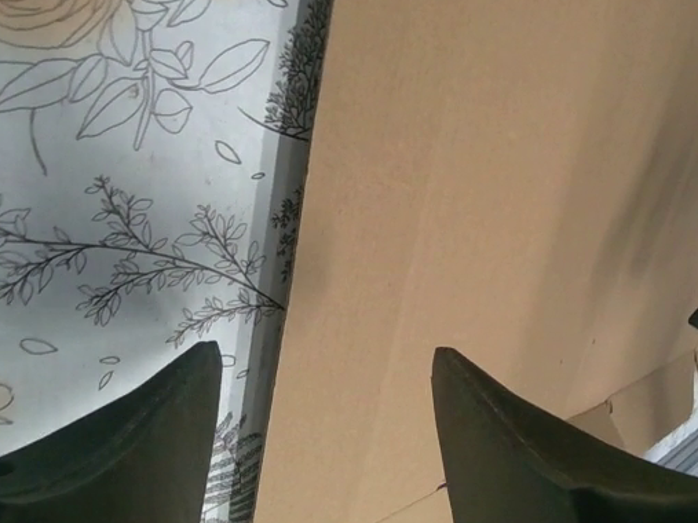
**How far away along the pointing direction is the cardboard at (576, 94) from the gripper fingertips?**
About 130 millimetres.

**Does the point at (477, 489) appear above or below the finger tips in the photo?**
Below.

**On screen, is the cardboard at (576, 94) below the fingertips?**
No.

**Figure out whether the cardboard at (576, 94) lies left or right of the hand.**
Right.

